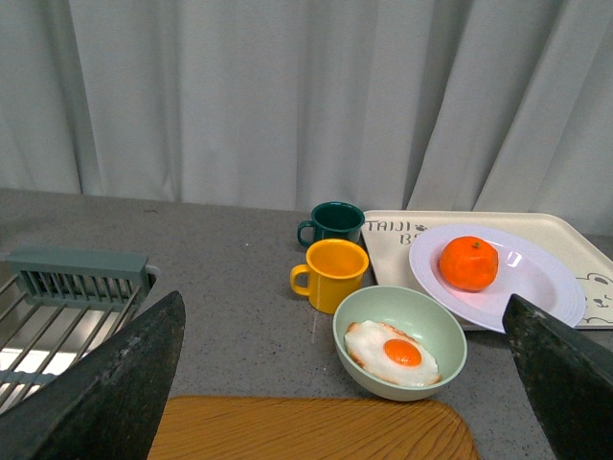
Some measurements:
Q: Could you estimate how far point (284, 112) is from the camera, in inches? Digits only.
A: 23.0
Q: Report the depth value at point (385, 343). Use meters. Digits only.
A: 0.407
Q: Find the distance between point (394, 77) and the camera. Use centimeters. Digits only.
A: 54.7
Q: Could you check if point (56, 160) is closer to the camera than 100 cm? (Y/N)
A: Y
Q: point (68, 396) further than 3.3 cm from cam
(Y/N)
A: Y
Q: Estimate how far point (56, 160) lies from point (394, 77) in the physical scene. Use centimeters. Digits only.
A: 58.1
